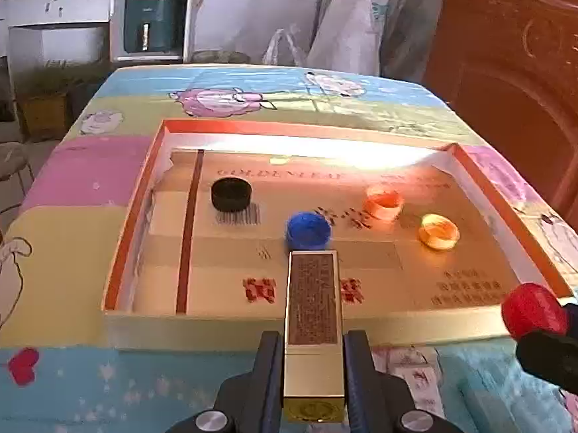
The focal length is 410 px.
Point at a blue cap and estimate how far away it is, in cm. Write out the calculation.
Position in the image: (306, 227)
Opposite edges: (286, 231), (331, 231)
Span in pixels = 331 - 286 = 45 px
Physical span ~ 3.1 cm
Depth = focal length * physical span / span in pixels = 410 * 3.1 / 45 = 28.2 cm
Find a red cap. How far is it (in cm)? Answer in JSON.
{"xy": [531, 308], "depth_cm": 14.5}
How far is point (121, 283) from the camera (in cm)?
21.2
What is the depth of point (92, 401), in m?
0.171
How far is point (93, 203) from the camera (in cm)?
28.7
